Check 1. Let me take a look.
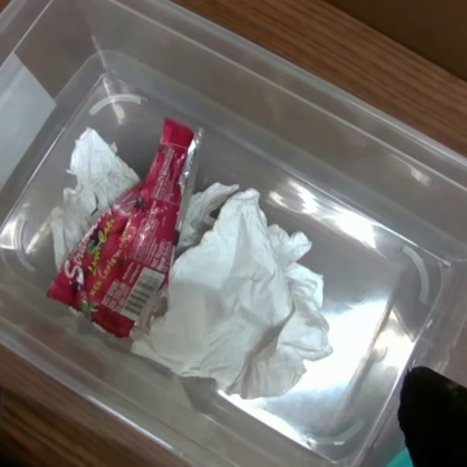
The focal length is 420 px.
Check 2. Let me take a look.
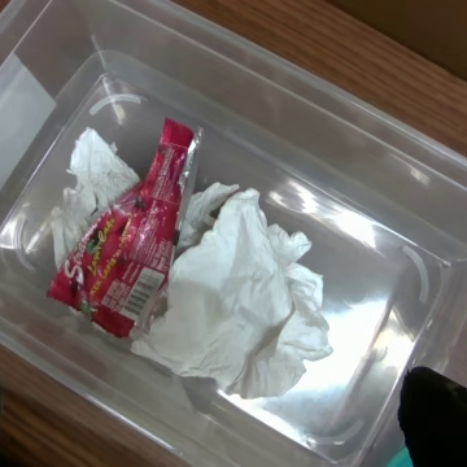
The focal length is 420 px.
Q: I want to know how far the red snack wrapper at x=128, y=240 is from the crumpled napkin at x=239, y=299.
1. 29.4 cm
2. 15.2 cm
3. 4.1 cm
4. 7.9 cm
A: 4
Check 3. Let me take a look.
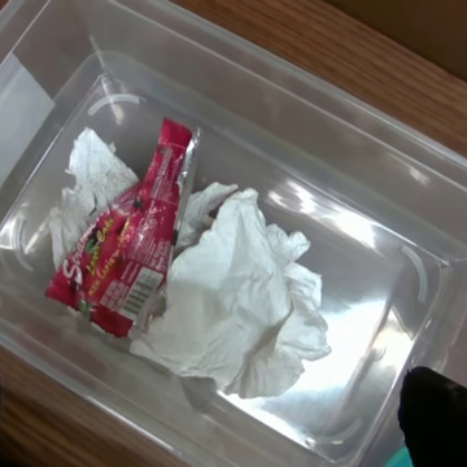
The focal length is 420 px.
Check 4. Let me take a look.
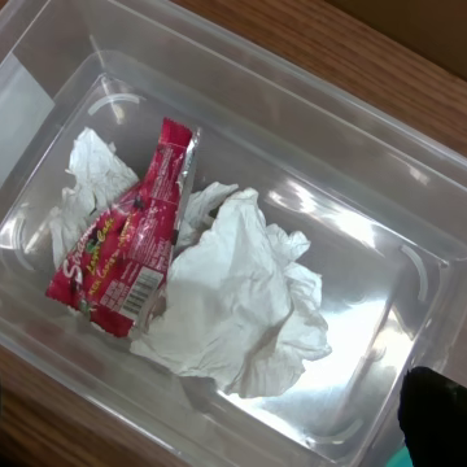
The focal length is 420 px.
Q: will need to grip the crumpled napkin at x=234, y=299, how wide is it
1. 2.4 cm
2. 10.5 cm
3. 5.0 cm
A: 2
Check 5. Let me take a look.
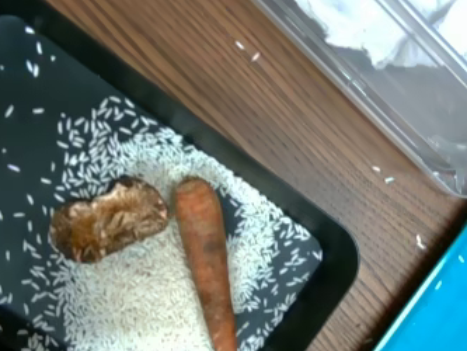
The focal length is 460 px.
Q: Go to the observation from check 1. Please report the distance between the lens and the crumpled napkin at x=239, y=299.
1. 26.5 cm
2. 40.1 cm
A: 1
